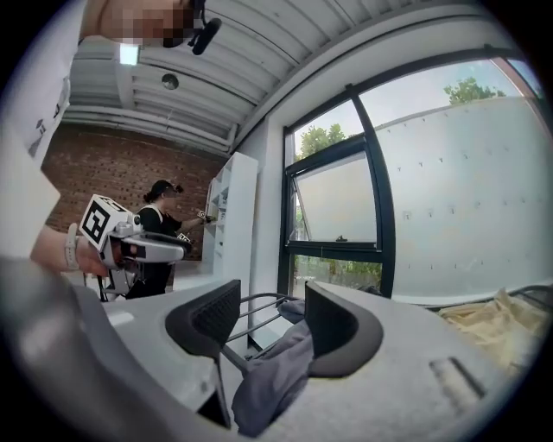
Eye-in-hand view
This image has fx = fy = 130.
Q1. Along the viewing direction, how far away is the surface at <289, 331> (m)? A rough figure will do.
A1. 0.31 metres

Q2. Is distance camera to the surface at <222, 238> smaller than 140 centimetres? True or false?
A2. true

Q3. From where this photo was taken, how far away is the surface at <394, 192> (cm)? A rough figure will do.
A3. 67 centimetres

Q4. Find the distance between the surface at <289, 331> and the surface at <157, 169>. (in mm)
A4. 2295 millimetres

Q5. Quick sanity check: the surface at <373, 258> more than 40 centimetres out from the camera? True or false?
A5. true

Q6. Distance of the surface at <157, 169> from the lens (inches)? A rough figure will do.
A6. 57 inches

